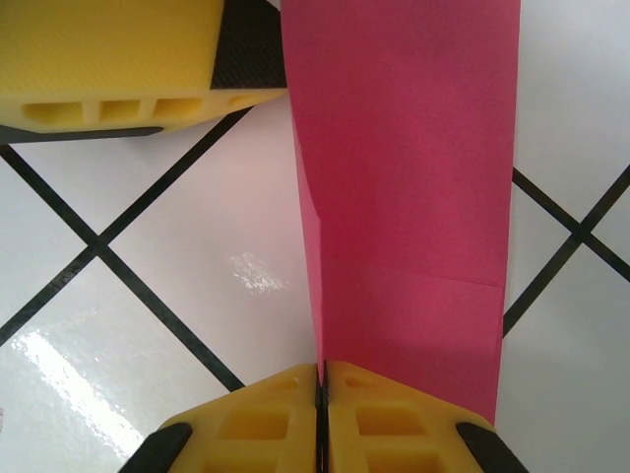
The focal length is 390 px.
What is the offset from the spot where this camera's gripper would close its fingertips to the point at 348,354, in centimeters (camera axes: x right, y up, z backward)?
(0.7, 0.4, -1.2)

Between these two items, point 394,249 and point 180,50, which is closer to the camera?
point 180,50

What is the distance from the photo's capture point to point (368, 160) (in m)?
0.112

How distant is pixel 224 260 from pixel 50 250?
5.0 centimetres

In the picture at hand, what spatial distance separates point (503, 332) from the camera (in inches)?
4.29

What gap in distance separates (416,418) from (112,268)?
9.0 centimetres

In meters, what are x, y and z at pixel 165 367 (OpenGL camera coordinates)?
(-0.041, -0.034, -0.106)

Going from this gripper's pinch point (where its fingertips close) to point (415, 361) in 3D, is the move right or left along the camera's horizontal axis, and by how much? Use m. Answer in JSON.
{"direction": "right", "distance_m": 0.025}

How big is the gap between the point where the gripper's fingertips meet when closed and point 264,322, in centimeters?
2.5

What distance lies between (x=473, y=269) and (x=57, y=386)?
119mm

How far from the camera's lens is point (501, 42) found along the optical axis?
11.9 cm

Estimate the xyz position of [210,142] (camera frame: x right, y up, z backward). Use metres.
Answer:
(-0.031, 0.030, -0.117)

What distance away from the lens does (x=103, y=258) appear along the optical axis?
11.0 centimetres

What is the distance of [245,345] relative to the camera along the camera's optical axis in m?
0.107

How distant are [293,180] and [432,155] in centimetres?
4.1

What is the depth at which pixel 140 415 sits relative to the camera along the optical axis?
0.103 m

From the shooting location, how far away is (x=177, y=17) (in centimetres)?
7.8

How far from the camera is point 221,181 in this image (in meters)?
0.115

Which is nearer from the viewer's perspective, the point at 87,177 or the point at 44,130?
the point at 44,130

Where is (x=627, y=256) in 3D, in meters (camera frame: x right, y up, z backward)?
(0.092, -0.005, -0.113)

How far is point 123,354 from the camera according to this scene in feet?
0.348

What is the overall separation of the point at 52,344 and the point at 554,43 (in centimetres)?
17.7

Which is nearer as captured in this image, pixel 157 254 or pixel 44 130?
pixel 44 130

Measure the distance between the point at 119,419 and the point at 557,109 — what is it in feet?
0.516

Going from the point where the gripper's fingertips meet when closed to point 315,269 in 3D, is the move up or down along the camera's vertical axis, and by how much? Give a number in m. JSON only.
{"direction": "up", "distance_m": 0.026}
